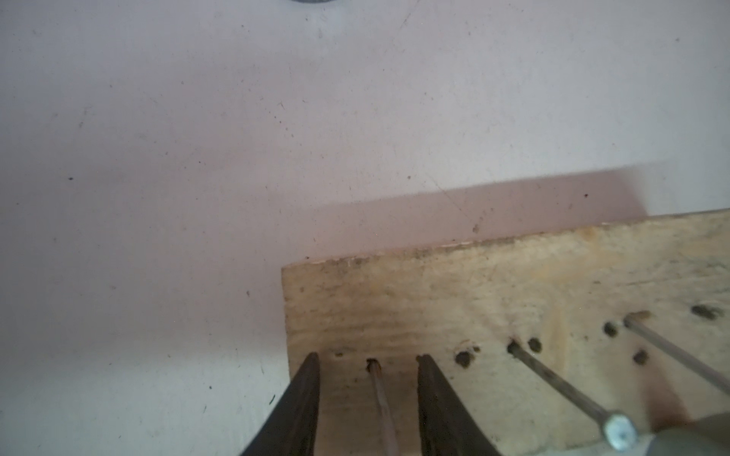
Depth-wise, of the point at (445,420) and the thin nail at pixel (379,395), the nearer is the point at (445,420).
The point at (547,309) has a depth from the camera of 9.8 centimeters.
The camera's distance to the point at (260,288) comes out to 13.3 centimeters.
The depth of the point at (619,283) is 9.9 centimeters.
